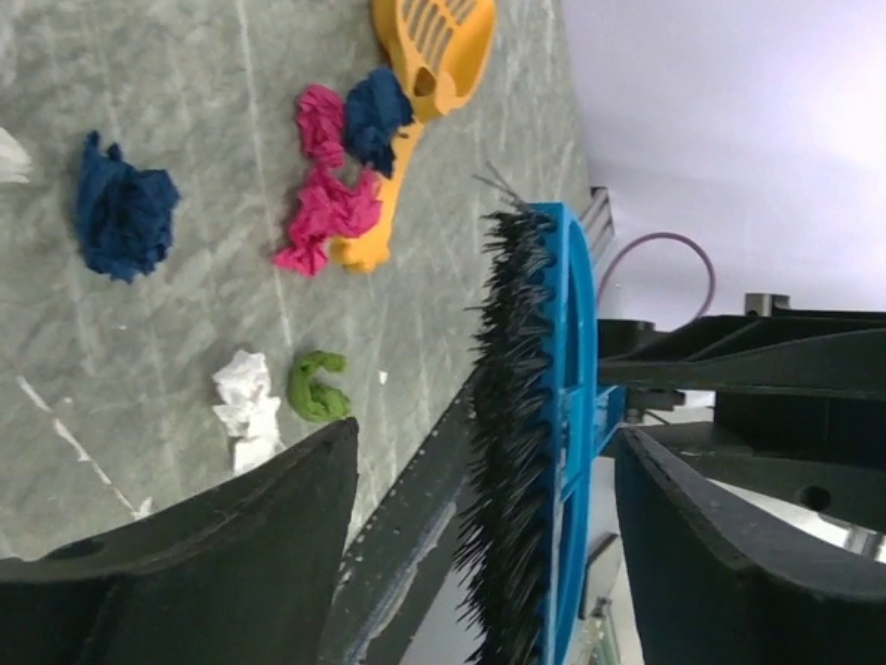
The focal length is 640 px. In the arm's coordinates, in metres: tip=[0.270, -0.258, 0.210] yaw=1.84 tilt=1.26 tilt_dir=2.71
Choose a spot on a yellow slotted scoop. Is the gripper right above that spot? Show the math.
Yellow slotted scoop: at (435, 33)
Spot straight below the gripper: (21, 385)
Gap right in the picture ≈ 0.260 m
Gap up in the picture ≈ 0.225 m
Picture right, in the arm's axes = (cos(yaw), sin(yaw)) = (cos(1.84), sin(1.84)) = (-0.266, 0.964)
Picture up, in the arm's axes = (-sin(yaw), cos(yaw)) = (-0.964, -0.266)
Move = gap right × picture right + gap up × picture up = 0.260 × (-0.266, 0.964) + 0.225 × (-0.964, -0.266) = (-0.286, 0.191) m
New position = tip + move = (0.270, -0.258) + (-0.286, 0.191) = (-0.016, -0.067) m
Distance to move = √((-0.286)² + 0.191²) = 0.344 m
Lined up (within 0.02 m)? 0.344 ≥ 0.02, so no
